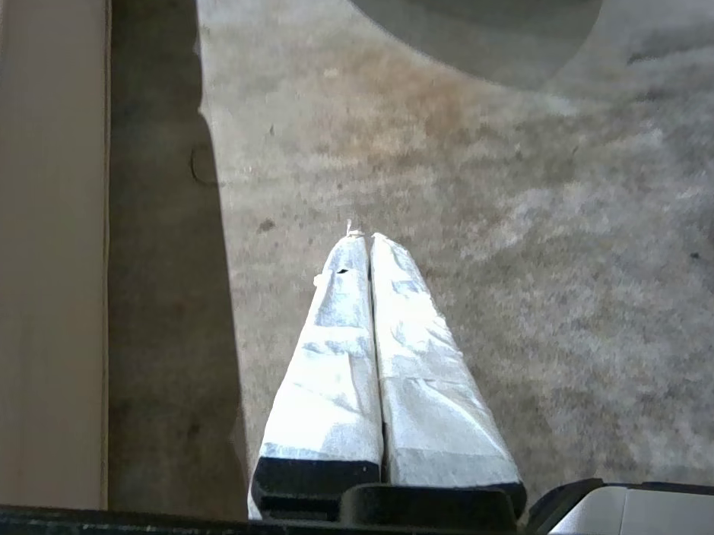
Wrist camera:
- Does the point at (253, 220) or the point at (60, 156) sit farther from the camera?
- The point at (253, 220).
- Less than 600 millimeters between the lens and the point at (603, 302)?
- No.
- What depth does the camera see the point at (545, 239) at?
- 814 millimeters.
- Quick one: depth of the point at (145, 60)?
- 923 millimeters.
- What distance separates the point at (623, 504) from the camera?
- 419 millimeters.
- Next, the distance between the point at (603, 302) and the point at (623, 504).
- 413 millimeters.
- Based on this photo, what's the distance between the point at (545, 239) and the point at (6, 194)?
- 732 millimeters.
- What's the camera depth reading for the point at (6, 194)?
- 348 millimeters.
